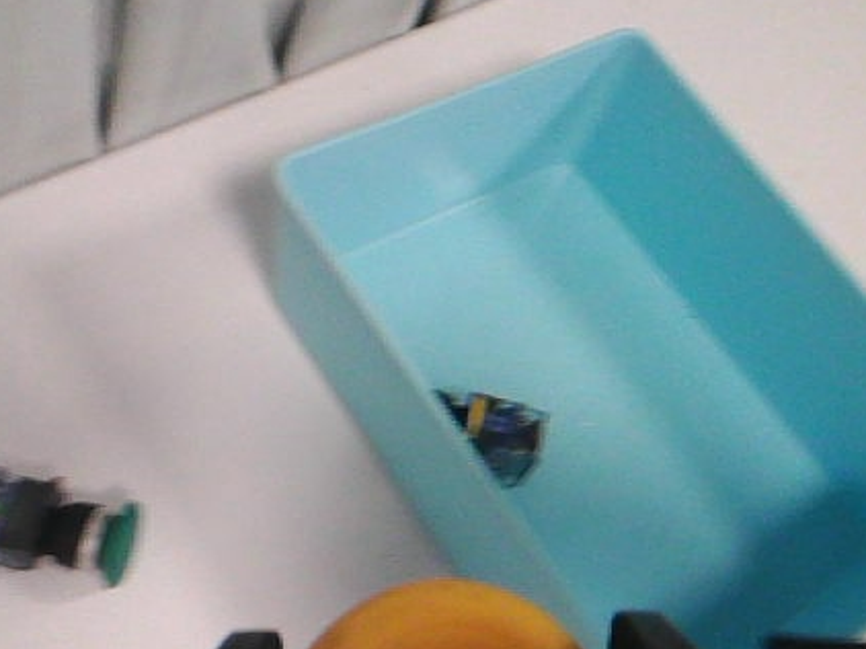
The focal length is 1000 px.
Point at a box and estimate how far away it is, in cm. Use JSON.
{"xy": [553, 239], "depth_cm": 59.4}
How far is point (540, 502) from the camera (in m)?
0.52
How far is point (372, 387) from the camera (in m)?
0.47
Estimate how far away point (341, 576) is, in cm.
47.8
